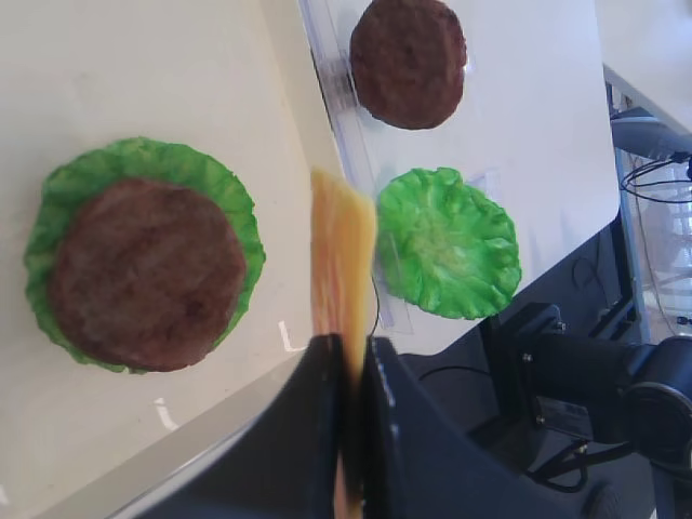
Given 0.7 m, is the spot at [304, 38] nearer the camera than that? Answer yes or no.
yes
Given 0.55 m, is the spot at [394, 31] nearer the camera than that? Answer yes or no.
yes
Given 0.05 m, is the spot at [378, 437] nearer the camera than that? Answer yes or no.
no
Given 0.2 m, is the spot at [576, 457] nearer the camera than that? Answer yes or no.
no
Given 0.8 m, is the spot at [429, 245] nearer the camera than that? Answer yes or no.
yes
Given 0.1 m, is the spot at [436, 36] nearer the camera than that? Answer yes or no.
no
